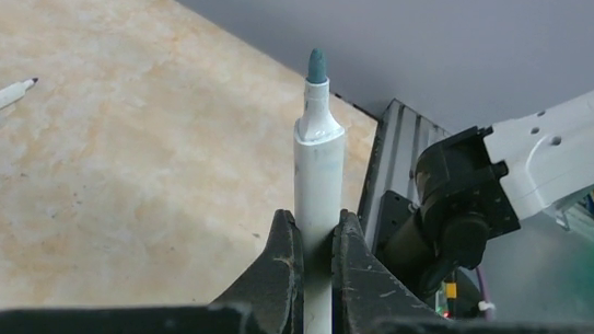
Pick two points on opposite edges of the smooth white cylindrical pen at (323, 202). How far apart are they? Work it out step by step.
True size ~ 1.2 cm
Endpoints: (294, 202), (340, 202)
Size in the image = 340 - 294 = 46 px
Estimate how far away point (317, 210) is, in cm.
12.0
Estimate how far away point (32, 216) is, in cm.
32.3
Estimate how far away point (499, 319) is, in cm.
3.3
